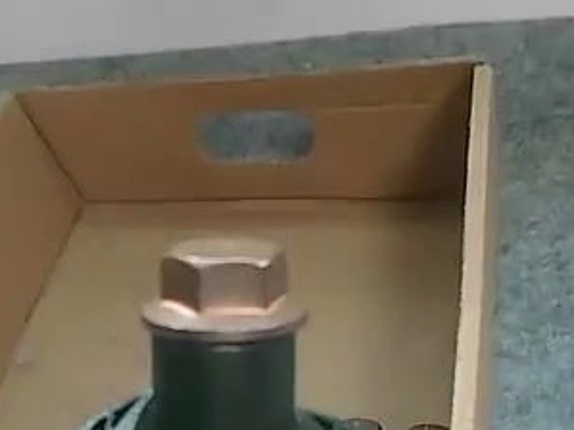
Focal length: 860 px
* **more remote of the cardboard box located at [48, 281] and the spot at [20, 56]:** the spot at [20, 56]
* **distance from camera to the spot at [406, 39]:** 43.5cm
* **the spot at [210, 175] distance from lens:** 37.5cm
* **deeper of the spot at [528, 185] and the spot at [382, 60]:** the spot at [382, 60]
* **the spot at [540, 148] camera depth:** 35.6cm
* **the spot at [83, 133] camera distance:** 37.3cm
* **point-to-point distance the spot at [406, 39]–the cardboard box located at [48, 281]:** 20.7cm
